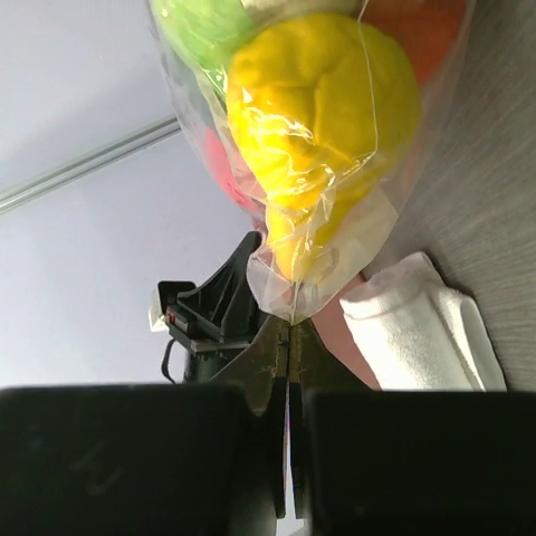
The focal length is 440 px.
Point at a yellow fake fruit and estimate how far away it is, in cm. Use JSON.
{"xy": [324, 94], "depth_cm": 13.6}
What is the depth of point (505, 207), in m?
0.199
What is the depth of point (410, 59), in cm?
14.6
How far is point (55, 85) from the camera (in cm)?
67.7
